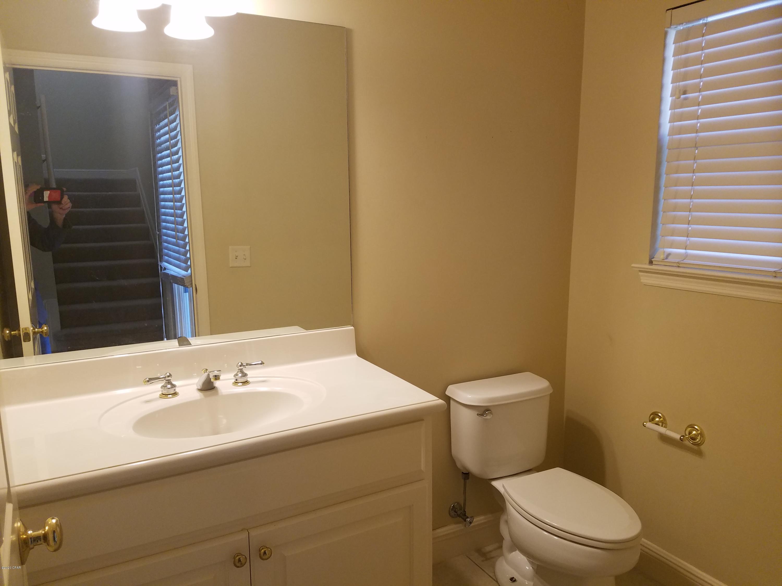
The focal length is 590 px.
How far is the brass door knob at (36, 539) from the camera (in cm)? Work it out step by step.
Endpoints: (22, 522), (22, 564)
Physical size ≈ 6.5 cm
Size in the image = 564 − 522 = 42 px
Distance from the camera = focal length × physical size / size in the image = 590 × 6.5 / 42 = 91.3 cm
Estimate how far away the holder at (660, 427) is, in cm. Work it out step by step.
Endpoints: (643, 422), (704, 442)
Physical size ≈ 23.2 cm
Size in the image = √((704 − 643)² + (442 − 422)²) = 64 px
Distance from the camera = focal length × physical size / size in the image = 590 × 23.2 / 64 = 213.9 cm
